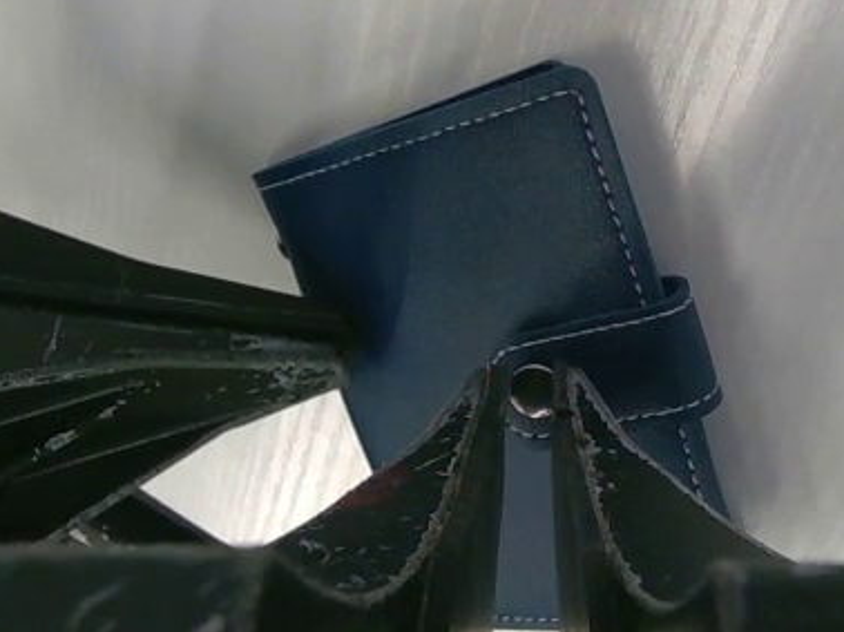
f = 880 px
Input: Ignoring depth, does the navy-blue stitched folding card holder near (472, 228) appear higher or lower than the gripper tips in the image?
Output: In the image, the navy-blue stitched folding card holder near (472, 228) appears higher than the gripper tips.
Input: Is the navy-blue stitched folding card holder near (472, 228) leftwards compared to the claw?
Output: yes
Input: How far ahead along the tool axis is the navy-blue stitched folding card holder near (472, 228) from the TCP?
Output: 0.029 metres ahead.
